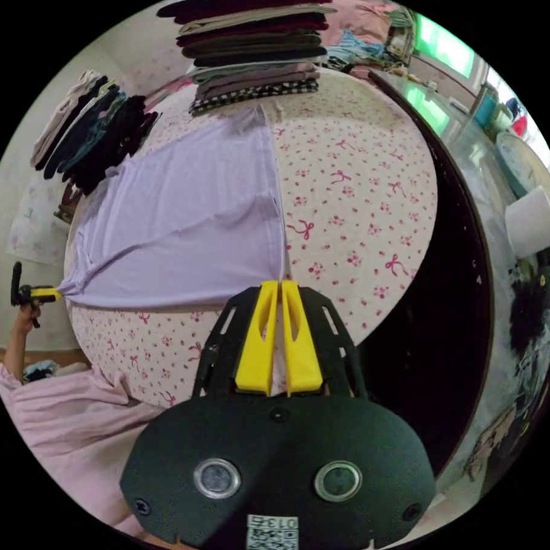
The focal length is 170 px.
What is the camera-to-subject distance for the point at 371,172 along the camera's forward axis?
0.833 feet

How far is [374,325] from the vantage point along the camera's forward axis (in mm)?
207

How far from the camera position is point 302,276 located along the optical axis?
23.7 cm

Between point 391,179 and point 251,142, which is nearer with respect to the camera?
point 391,179

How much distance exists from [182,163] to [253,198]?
0.825ft

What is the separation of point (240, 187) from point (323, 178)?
0.15 metres

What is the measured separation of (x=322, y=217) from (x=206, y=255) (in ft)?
0.64

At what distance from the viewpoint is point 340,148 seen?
0.904ft

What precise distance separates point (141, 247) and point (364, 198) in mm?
442

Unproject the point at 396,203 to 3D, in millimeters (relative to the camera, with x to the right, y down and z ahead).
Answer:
(208, -125, 235)

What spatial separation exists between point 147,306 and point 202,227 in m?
0.18

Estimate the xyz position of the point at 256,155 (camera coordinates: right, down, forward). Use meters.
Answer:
(-0.038, -0.243, 0.299)

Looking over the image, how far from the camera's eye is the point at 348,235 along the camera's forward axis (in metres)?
0.24

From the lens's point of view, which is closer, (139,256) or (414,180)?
(414,180)

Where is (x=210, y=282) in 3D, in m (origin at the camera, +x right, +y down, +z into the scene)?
(-0.100, 0.011, 0.256)

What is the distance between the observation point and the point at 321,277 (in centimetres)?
23.2

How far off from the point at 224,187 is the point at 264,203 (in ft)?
0.30

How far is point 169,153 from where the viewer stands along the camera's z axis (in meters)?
0.37

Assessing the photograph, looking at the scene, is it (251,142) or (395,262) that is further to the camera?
(251,142)

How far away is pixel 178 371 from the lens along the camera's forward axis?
237 millimetres

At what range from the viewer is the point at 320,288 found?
0.752ft
